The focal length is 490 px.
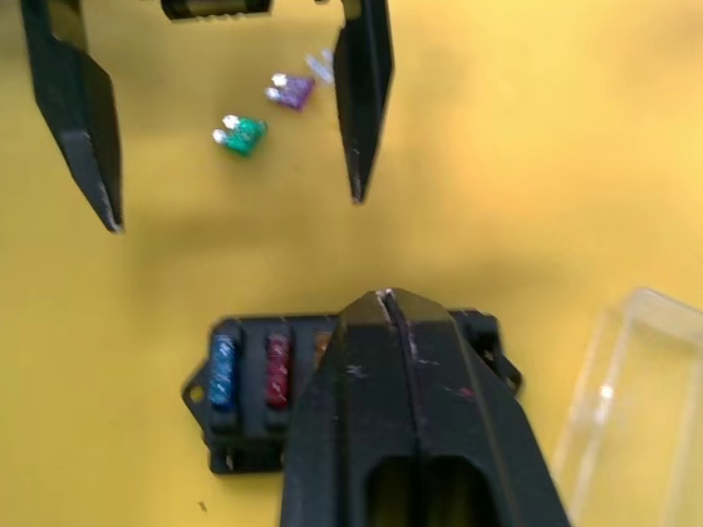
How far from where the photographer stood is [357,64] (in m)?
0.15

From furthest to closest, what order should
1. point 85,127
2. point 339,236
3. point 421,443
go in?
point 339,236, point 85,127, point 421,443

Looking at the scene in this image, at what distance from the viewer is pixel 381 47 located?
149 millimetres

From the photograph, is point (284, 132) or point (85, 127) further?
point (284, 132)

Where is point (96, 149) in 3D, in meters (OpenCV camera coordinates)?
(-0.074, -0.033, 0.140)

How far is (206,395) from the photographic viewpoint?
0.503 ft

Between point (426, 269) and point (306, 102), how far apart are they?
0.09 m

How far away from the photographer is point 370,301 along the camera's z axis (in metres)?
0.09

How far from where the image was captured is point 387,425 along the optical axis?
0.197 feet

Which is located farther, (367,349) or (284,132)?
(284,132)

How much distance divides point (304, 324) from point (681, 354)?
136 mm

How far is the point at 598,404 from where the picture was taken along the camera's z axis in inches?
6.66

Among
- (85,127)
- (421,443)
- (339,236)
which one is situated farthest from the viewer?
(339,236)

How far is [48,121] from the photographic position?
0.451 feet

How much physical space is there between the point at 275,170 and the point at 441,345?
14.9 cm

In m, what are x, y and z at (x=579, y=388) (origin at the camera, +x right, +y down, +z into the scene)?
(0.079, 0.043, 0.171)

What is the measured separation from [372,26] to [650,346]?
0.15 meters

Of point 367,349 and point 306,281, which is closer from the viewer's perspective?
point 367,349

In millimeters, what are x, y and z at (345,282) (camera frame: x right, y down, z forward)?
(-2, 7, 184)

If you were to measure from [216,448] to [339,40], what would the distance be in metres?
0.13

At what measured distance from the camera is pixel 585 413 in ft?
0.55

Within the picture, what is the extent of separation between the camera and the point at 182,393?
15.6cm
